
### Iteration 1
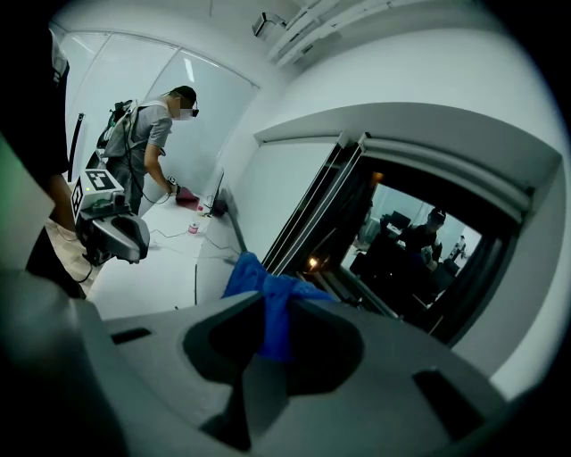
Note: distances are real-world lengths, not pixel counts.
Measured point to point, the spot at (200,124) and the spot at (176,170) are 0.6 meters apart.
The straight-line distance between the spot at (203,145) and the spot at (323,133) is 1.4 meters.
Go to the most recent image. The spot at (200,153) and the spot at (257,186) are 0.9 meters apart.

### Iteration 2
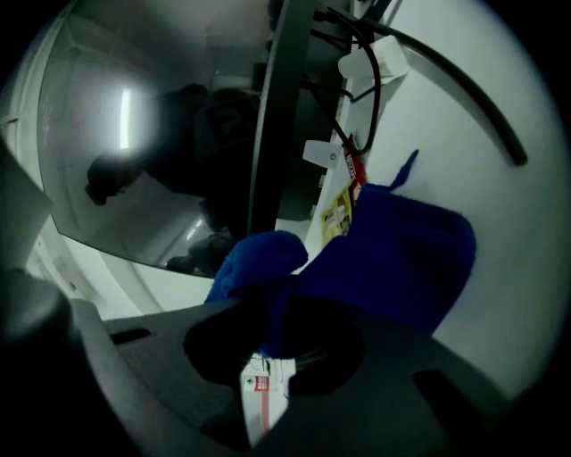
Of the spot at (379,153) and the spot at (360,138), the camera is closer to the spot at (379,153).
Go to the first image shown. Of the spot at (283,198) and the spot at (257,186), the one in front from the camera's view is the spot at (283,198).
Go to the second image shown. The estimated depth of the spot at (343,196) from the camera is 0.2 meters.
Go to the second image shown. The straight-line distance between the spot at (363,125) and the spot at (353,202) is 0.1 meters.
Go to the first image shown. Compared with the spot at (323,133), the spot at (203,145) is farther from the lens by 0.6 meters.
